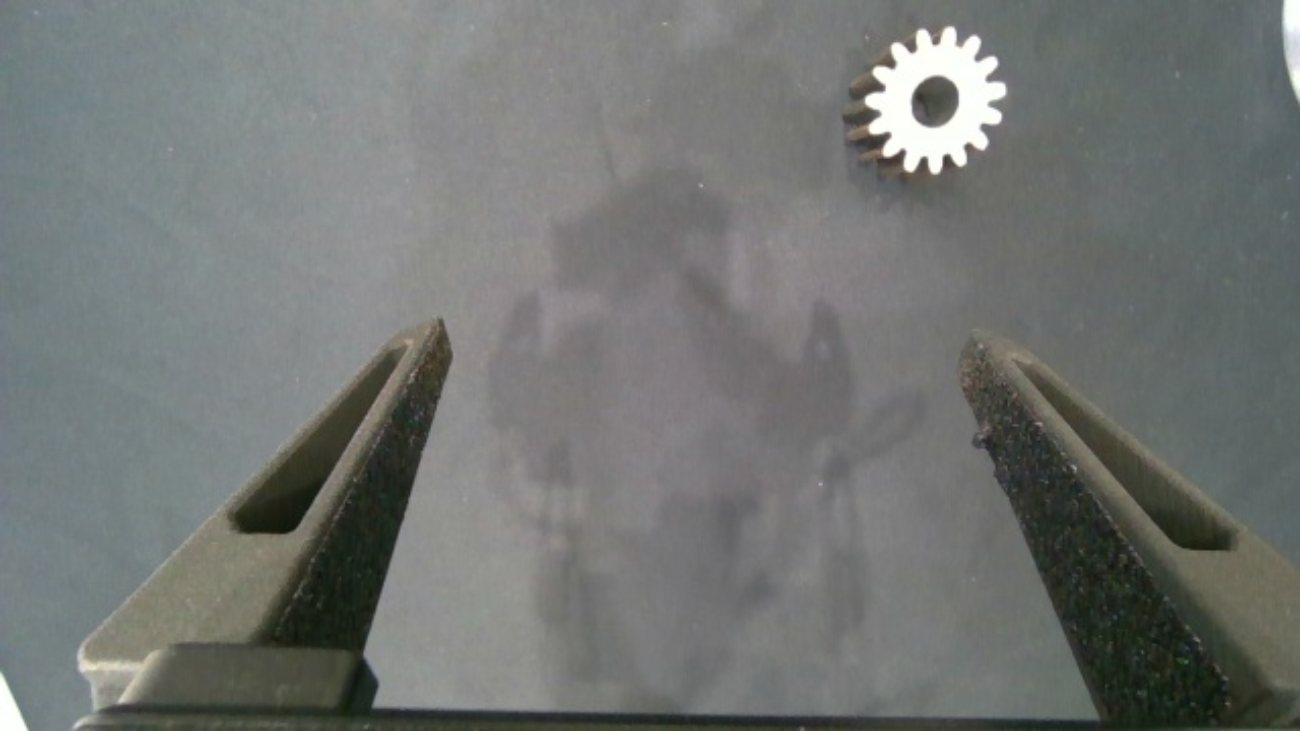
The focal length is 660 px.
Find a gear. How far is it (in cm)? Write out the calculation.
Position in the image: (931, 72)
Endpoints: (886, 55), (965, 153)
Span in pixels = √((965 − 886)² + (153 − 55)²) = 126 px
Physical span ≈ 3.9 cm
Distance from the camera = focal length × physical span ÷ span in pixels = 660 × 3.9 ÷ 126 = 20.4 cm
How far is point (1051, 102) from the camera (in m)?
0.223
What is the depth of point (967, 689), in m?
0.277
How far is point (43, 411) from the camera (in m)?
0.246
